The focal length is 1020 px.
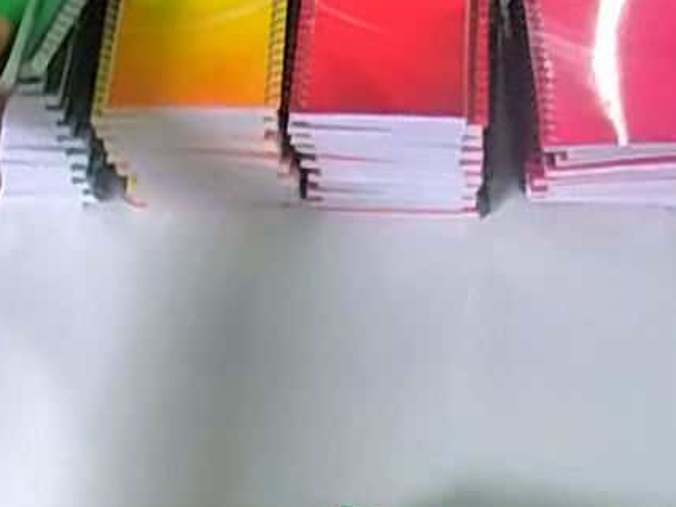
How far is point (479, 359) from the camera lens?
50.1cm

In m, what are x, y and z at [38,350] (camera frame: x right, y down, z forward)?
(-0.150, 0.049, 0.511)

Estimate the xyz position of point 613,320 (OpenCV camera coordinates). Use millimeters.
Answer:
(138, 34, 509)

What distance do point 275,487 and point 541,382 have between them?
0.455 feet

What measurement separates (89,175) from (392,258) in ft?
0.527

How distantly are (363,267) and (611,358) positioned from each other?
13.2 centimetres

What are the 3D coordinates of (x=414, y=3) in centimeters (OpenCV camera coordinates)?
(3.7, -12.0, 49.2)

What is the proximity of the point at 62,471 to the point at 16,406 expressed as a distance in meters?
0.042

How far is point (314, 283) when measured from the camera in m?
0.519

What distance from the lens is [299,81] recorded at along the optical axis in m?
0.469

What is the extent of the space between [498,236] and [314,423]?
138 mm

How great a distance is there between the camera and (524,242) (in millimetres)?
527

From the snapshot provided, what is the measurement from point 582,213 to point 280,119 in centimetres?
17.1

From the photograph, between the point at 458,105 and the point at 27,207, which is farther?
the point at 27,207

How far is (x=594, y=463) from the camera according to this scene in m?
0.477

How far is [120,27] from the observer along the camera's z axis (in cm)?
49.7

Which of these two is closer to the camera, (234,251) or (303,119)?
(303,119)

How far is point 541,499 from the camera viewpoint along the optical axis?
1.545 ft

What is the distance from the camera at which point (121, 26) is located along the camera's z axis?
49.7 centimetres

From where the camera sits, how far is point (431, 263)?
52.2 centimetres

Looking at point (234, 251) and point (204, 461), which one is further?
point (234, 251)
